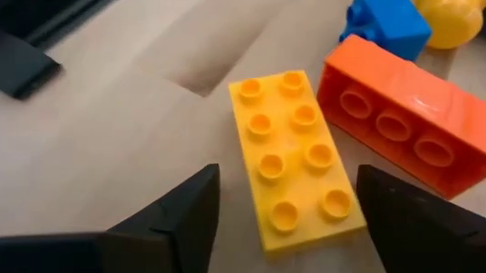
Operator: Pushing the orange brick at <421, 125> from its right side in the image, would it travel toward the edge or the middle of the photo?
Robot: the middle
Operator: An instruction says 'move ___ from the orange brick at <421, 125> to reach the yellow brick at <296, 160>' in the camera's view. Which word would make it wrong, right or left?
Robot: right
